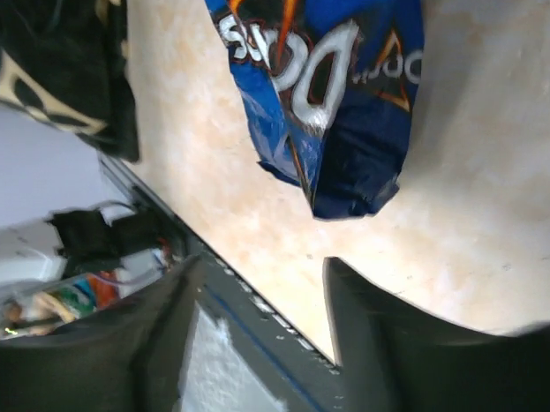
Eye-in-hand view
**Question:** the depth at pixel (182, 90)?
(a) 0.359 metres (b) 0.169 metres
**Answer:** (a) 0.359 metres

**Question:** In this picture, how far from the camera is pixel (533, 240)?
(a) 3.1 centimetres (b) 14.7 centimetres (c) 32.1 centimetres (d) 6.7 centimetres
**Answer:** (b) 14.7 centimetres

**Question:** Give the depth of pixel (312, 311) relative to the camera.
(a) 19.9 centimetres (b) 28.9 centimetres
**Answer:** (b) 28.9 centimetres

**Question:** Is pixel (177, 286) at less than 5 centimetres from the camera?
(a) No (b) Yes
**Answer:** (a) No

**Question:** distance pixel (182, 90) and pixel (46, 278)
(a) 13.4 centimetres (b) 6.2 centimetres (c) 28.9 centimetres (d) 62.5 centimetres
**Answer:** (c) 28.9 centimetres

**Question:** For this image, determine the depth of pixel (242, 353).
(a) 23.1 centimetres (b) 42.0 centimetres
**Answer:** (b) 42.0 centimetres

